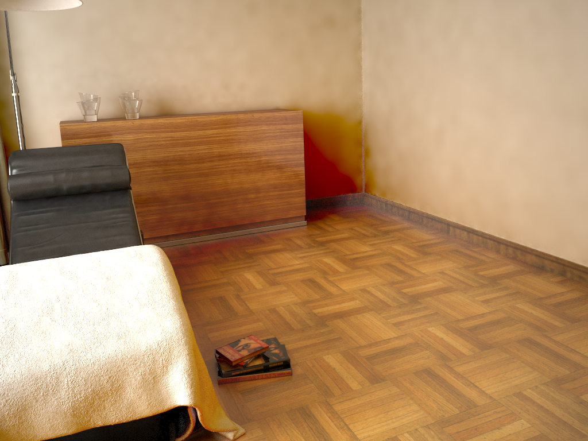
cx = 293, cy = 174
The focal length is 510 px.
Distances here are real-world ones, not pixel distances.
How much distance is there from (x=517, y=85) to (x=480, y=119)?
0.35 meters

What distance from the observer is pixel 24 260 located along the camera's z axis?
226cm

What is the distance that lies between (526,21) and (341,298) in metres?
1.85

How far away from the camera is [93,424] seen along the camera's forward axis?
1382mm

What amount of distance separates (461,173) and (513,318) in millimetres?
1314

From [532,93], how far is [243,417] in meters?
2.29

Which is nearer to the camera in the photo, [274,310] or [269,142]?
[274,310]

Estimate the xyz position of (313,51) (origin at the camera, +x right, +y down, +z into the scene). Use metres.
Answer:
(0.17, -1.03, 4.26)

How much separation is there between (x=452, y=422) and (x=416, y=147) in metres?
2.50

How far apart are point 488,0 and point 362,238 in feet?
5.72

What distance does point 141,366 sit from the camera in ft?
4.74

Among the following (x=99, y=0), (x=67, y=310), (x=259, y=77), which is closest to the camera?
(x=67, y=310)

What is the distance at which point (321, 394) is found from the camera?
181 cm

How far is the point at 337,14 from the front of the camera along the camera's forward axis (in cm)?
430

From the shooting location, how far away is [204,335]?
7.45ft

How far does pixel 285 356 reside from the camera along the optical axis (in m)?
1.98

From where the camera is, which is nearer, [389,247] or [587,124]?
[587,124]

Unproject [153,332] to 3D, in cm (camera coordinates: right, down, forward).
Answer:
(-42, 47, 151)

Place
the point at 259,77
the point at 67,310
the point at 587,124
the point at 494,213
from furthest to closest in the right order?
the point at 259,77 > the point at 494,213 > the point at 587,124 > the point at 67,310

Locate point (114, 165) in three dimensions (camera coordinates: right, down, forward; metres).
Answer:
(-0.95, -0.05, 2.67)

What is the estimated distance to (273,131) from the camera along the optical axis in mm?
3745

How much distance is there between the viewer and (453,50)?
11.1 feet

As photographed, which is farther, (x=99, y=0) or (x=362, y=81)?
(x=362, y=81)
